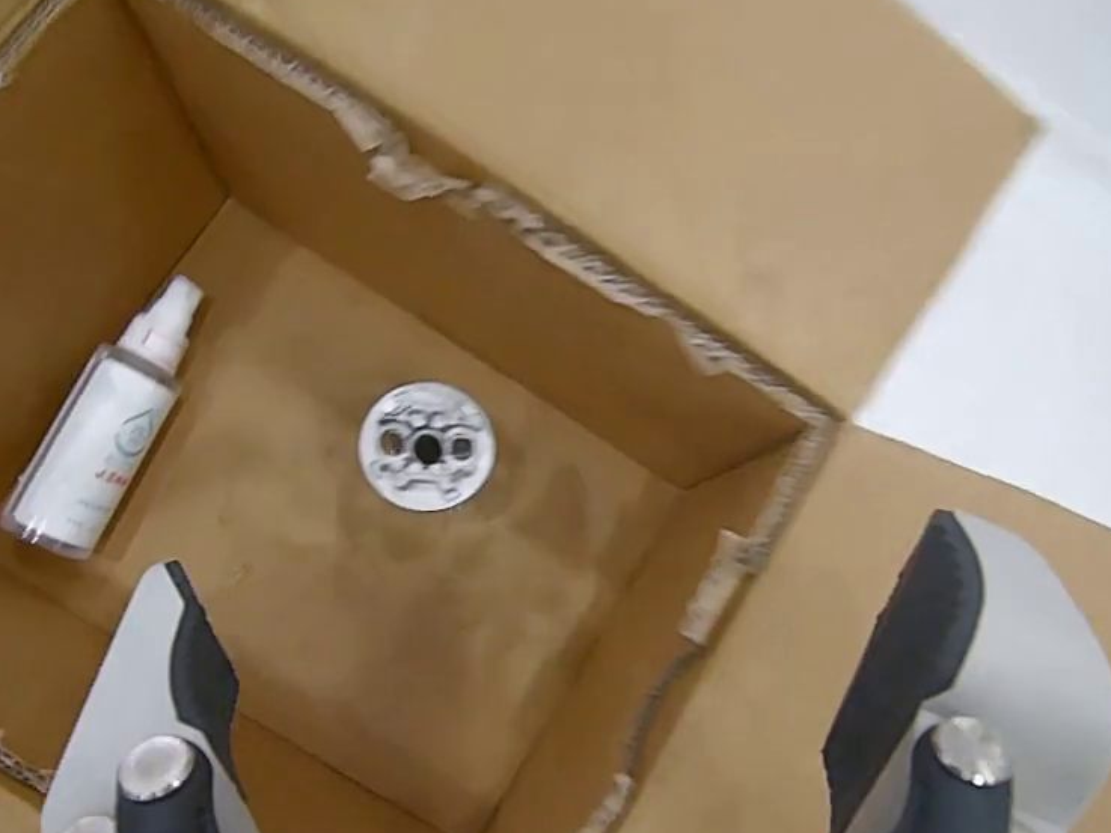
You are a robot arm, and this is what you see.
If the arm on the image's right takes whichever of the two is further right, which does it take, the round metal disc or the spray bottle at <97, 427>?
the round metal disc

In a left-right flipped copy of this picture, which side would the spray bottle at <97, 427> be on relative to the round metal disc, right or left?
right

